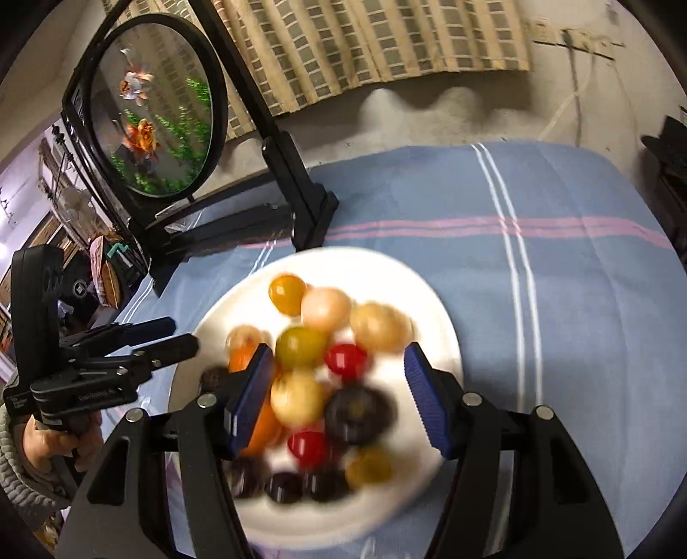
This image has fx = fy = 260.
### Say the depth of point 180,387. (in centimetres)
Around 21.2 cm

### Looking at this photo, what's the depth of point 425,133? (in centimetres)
Around 75.9 cm

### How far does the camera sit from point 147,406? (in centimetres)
Around 24.4 cm

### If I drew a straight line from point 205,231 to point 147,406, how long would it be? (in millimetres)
Around 282 mm

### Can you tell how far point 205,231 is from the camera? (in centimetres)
Around 38.5 cm

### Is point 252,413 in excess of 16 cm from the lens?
No

